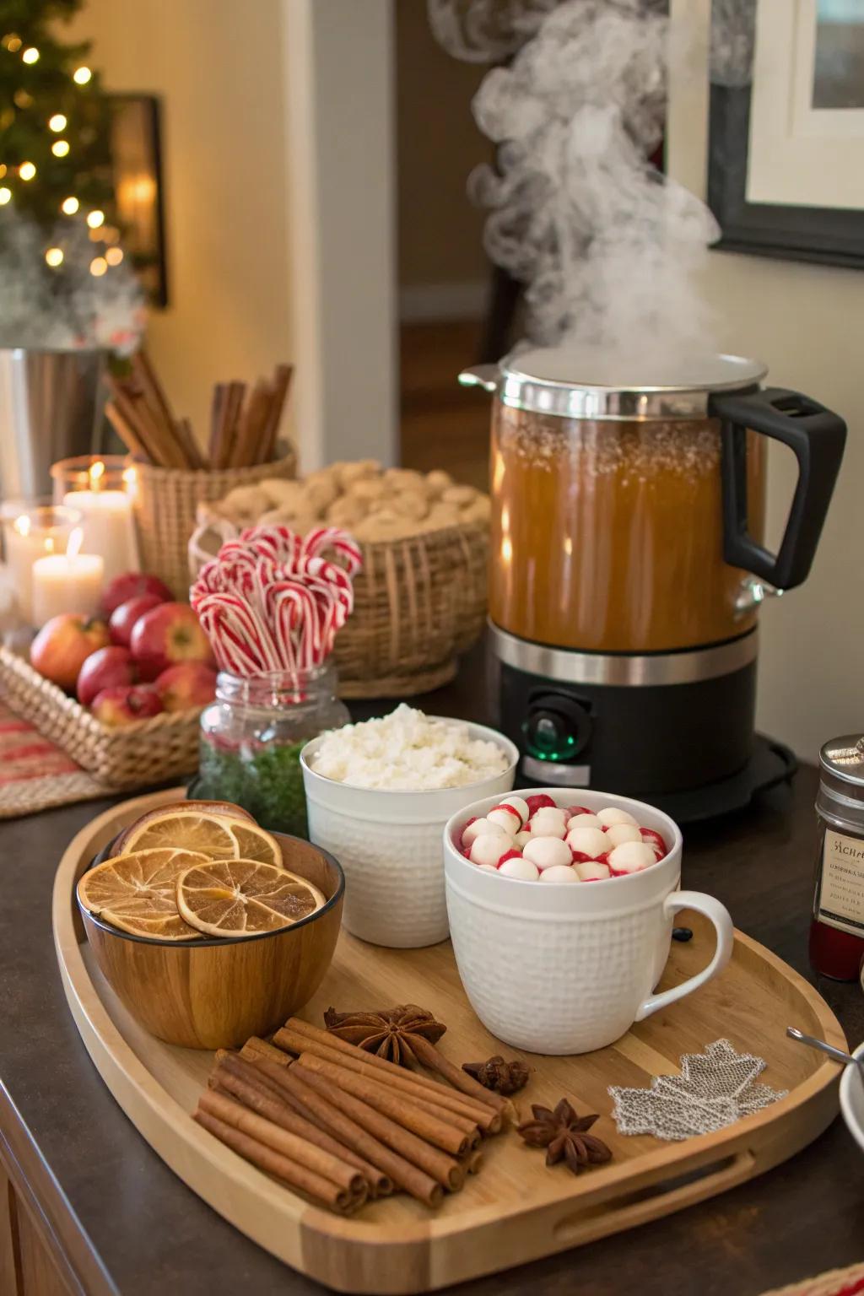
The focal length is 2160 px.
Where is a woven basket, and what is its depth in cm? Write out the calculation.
Position in the image: (399, 608)
Opposite edges: (189, 575), (484, 618)
Span in the image = √((484 - 189)² + (618 - 575)²) = 298 px
True span ≈ 20.3 cm
Distance = focal length × true span / span in the image = 2160 × 20.3 / 298 = 147.1 cm
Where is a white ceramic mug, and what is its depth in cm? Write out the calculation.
Position in the image: (571, 938)
Opposite edges: (455, 949), (730, 926)
Span in the image = √((730 - 455)² + (949 - 926)²) = 276 px
True span ≈ 13.0 cm
Distance = focal length × true span / span in the image = 2160 × 13.0 / 276 = 101.7 cm
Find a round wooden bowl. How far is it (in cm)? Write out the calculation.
Position in the image: (225, 966)
Opposite edges: (122, 1000), (339, 921)
Span in the image = √((339 - 122)² + (1000 - 921)²) = 231 px
True span ≈ 11.0 cm
Distance = focal length × true span / span in the image = 2160 × 11.0 / 231 = 102.9 cm
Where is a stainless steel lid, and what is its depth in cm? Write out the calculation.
Position in the image: (612, 381)
Opposite edges: (460, 381), (758, 381)
Span in the image = 758 - 460 = 298 px
True span ≈ 16.7 cm
Distance = focal length × true span / span in the image = 2160 × 16.7 / 298 = 121.0 cm
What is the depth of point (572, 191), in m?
1.355
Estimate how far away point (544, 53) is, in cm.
132.3
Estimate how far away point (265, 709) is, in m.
1.249
